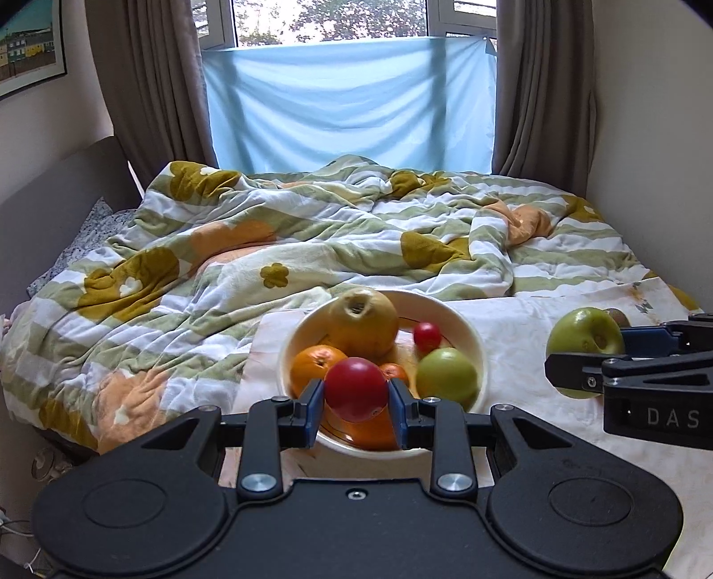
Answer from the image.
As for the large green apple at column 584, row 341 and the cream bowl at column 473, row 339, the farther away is the cream bowl.
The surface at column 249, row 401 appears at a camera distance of 30.7 cm.
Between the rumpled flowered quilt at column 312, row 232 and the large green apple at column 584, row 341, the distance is 80.1 cm.
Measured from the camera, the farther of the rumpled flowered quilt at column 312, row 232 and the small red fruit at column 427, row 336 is the rumpled flowered quilt.
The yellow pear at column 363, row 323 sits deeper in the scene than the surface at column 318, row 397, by 17.6 cm.
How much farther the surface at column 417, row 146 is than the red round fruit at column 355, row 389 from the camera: 123.3 cm.
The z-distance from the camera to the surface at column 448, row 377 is 26.2 cm.
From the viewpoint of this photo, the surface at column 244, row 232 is 82.8 cm away.
